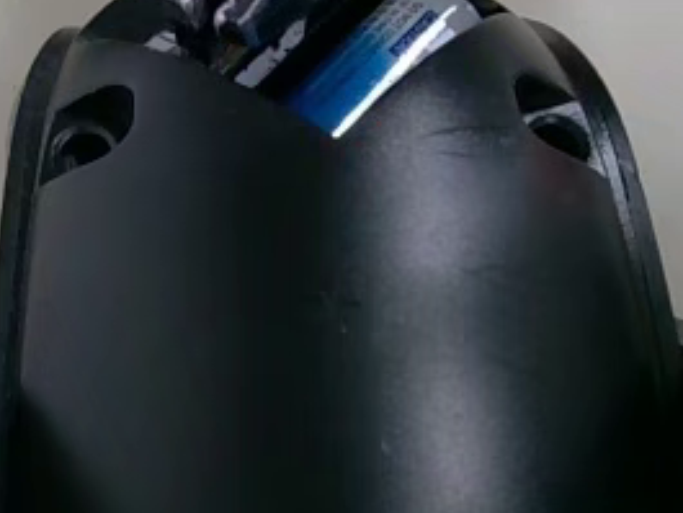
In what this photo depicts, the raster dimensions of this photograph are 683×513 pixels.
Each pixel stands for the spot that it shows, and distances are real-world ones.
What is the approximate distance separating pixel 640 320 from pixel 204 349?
36 mm

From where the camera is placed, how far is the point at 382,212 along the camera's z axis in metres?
0.085

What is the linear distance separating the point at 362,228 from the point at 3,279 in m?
0.030

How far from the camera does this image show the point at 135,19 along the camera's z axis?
0.290 feet

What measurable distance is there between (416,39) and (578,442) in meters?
0.037

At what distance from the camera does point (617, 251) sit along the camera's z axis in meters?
0.089

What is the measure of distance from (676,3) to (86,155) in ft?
0.282

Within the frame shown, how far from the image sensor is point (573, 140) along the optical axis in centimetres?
9.3

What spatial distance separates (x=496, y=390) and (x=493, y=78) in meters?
0.028

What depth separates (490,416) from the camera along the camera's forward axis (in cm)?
7.9

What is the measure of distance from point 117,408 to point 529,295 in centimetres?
3.4

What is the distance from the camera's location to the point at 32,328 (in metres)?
0.078

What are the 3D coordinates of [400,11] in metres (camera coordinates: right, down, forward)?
(0.005, -0.022, 0.094)

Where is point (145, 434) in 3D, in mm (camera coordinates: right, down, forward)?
(-15, 13, 74)

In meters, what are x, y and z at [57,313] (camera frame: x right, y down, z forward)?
(-0.023, 0.005, 0.078)

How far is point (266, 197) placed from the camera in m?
0.085

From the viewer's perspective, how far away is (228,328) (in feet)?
0.254

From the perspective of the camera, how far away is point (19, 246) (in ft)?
0.269
